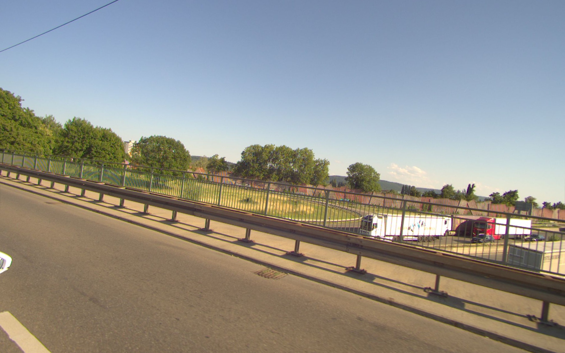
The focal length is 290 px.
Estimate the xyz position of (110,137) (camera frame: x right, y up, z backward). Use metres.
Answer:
(-46.08, 11.94, -77.18)

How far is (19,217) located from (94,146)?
7766 centimetres

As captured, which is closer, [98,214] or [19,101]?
[98,214]

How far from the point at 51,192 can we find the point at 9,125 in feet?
140

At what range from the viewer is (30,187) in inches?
480

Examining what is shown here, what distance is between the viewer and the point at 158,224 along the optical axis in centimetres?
767

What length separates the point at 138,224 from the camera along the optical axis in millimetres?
7589

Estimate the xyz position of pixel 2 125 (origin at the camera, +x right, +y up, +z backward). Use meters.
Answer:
(-39.29, 7.88, -40.57)

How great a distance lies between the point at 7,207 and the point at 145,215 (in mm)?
3393

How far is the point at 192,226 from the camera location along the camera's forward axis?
8.05 metres

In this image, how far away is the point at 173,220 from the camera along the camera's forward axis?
8.20 metres

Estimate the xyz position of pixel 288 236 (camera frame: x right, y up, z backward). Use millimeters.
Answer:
(94, -999, -5838)

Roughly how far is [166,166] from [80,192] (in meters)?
70.4

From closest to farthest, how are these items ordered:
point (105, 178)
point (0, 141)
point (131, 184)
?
point (131, 184) → point (105, 178) → point (0, 141)

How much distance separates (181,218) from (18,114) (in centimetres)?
5297

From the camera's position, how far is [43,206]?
872cm

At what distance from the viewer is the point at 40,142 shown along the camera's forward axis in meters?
45.3

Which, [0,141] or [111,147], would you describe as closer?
[0,141]

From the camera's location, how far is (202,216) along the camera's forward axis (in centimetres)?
711

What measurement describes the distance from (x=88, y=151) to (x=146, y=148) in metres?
13.6

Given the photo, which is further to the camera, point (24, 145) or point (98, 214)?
point (24, 145)

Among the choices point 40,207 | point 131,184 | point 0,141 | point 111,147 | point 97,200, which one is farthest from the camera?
point 111,147

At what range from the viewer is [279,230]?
6024 mm
